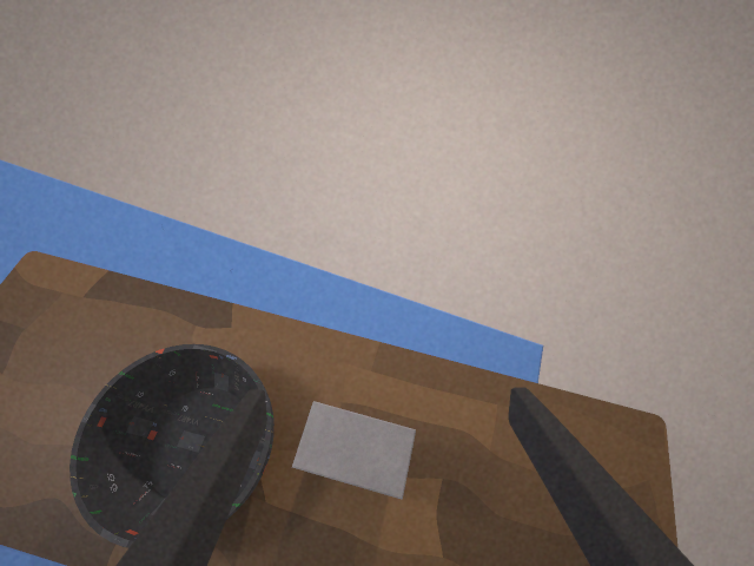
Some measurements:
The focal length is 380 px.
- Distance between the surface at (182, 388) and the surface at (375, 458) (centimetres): 17.3
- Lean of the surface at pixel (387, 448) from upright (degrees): 90
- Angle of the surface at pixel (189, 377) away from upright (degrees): 34
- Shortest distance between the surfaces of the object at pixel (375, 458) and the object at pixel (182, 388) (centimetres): 2.2
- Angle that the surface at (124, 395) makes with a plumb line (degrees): 11
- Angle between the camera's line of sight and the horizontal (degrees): 63
